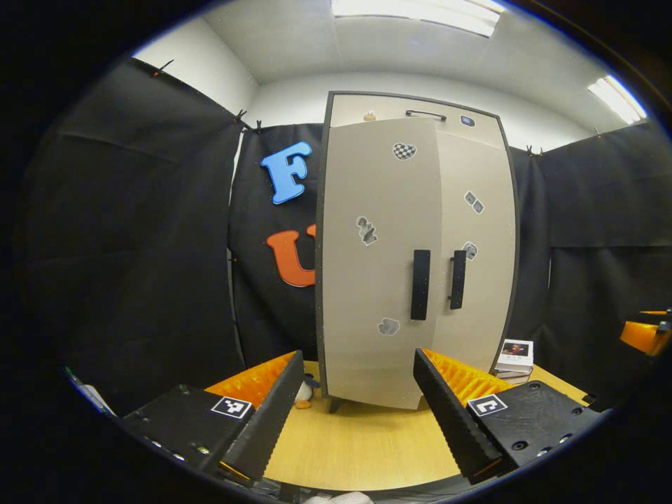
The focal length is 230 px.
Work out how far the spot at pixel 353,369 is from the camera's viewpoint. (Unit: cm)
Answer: 45.4
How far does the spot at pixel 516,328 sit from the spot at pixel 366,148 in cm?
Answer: 126.0
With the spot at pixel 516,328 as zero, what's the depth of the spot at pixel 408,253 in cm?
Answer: -46.6
